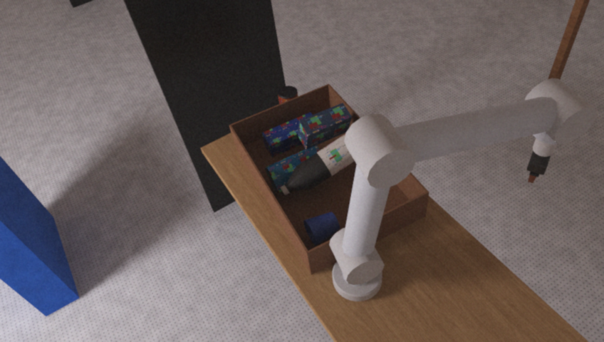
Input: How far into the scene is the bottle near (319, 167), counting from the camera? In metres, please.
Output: 1.45
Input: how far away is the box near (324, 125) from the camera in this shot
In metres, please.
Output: 1.51
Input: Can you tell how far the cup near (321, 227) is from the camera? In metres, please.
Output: 1.38
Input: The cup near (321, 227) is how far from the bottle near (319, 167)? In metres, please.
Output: 0.19
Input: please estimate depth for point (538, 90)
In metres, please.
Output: 1.09
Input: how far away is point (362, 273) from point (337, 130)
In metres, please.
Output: 0.54
